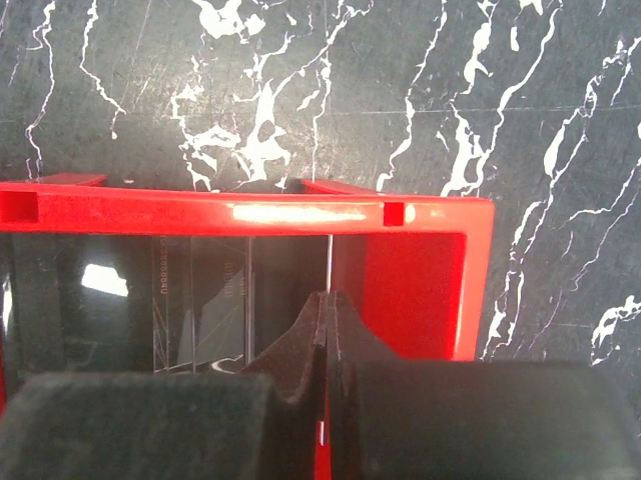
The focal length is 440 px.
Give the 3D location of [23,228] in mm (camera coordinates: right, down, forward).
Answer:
(-66, -3, 98)

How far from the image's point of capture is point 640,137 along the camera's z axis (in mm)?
254

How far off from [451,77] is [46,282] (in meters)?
0.20

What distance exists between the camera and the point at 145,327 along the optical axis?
0.18 metres

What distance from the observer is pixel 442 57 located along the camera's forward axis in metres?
0.20

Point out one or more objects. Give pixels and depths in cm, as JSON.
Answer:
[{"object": "card", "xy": [329, 262], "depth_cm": 20.4}, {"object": "glossy black sheet", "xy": [109, 300], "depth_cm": 17.7}]

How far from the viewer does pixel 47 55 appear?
15.5cm

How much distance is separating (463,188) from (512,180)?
0.104 feet

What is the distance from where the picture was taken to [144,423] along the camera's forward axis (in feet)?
0.10

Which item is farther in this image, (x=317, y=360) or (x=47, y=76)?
(x=47, y=76)

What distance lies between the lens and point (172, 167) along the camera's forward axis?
0.17 meters

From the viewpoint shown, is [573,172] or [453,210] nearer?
[453,210]

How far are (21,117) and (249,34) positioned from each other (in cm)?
8.9

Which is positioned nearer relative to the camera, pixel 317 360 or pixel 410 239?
pixel 317 360

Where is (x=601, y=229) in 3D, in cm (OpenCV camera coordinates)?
(17.2, -0.6, 25.8)

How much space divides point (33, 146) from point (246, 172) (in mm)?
77

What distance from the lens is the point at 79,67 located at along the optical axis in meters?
0.16

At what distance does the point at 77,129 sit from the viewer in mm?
162
